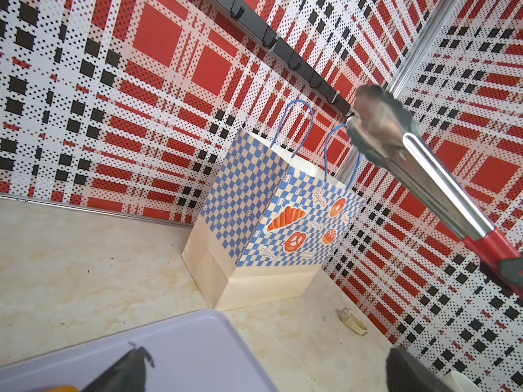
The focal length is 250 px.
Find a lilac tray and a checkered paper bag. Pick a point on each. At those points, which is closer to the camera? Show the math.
Lilac tray: pixel (210, 383), depth ~ 33.3 cm
Checkered paper bag: pixel (277, 214), depth ~ 39.4 cm
Depths: 33.3 < 39.4
Answer: lilac tray
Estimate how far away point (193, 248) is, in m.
0.502
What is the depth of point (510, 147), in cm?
61.2
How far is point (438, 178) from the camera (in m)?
0.253
